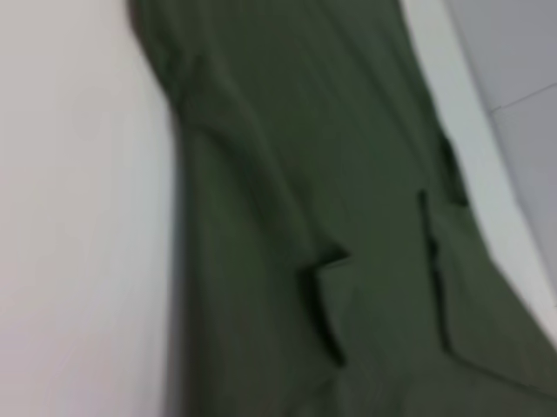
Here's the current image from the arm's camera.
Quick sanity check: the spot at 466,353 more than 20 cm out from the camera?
Yes
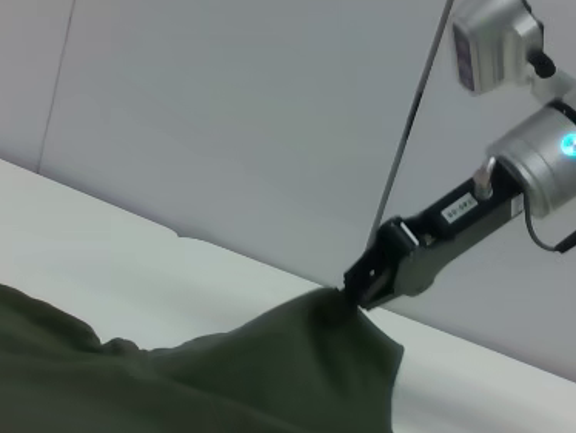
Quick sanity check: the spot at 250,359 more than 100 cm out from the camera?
No
